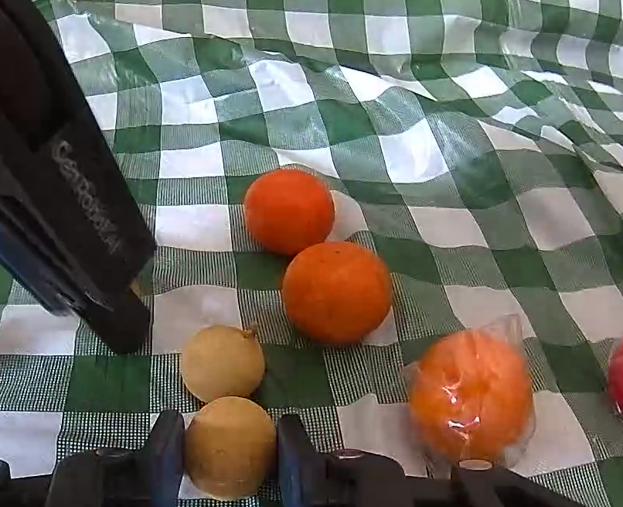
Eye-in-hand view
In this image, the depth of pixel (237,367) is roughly 0.17 m.
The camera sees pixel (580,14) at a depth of 0.43 m.
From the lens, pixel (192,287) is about 0.21 m away.
